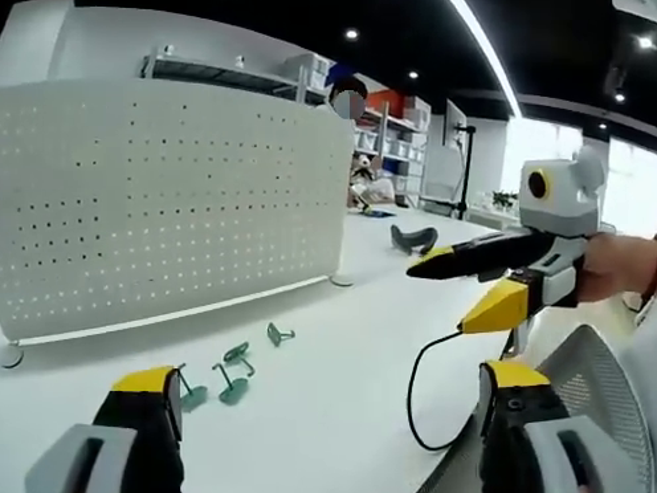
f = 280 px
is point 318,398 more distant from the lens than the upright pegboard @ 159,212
Nope
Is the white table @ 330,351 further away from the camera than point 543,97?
Nope
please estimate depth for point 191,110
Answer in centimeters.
Roughly 33.7 cm
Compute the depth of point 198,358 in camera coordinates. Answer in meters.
Roughly 0.332 m
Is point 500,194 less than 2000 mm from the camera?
Nope
